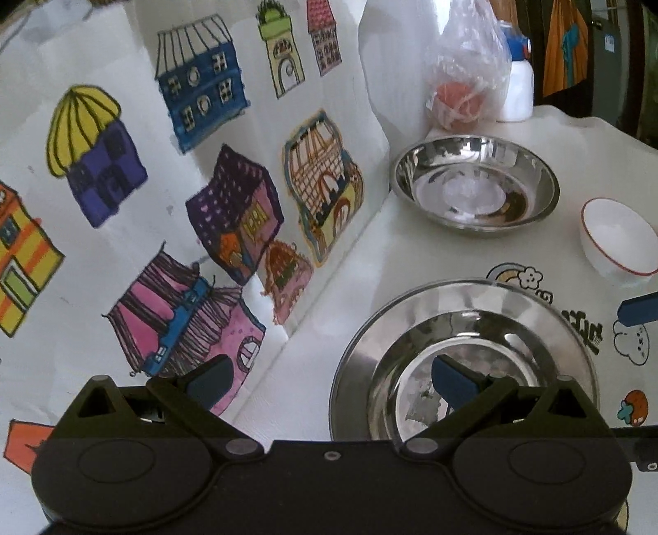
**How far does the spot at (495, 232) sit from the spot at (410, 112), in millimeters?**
198 mm

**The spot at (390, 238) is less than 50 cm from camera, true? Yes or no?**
yes

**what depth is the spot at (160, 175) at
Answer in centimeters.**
About 11.3 cm.

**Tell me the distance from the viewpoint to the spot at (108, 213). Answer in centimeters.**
I'd say 9.7 cm.

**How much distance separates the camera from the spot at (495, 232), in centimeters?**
It's roughly 22.7 cm from the lens.

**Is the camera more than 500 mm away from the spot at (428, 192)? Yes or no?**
no

